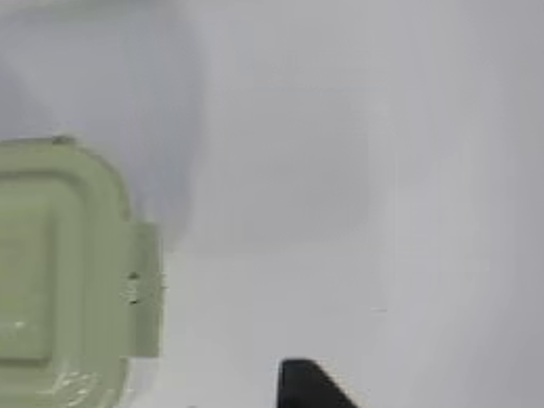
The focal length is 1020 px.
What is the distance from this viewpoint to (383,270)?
1.570 feet

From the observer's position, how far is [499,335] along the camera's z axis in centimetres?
47.0

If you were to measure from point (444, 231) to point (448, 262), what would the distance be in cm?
1.4

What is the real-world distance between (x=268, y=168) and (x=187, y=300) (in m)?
0.074

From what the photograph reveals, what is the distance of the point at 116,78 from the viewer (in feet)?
1.660

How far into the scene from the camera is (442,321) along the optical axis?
18.59 inches

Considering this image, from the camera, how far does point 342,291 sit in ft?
1.566

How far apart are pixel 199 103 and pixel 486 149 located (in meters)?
0.134

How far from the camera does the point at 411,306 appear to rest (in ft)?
1.556

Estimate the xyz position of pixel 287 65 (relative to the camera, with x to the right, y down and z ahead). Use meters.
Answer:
(0.007, -0.067, 0.503)

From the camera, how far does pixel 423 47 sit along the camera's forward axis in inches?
19.74

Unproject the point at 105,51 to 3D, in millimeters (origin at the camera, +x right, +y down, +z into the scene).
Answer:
(-83, -77, 509)

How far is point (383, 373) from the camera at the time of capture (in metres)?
0.468

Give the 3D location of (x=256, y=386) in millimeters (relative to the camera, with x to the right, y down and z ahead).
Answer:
(-7, 83, 470)

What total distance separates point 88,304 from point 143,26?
0.711 ft

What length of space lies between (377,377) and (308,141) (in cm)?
11.4

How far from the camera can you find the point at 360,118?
0.495 metres

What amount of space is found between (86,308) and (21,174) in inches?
2.17
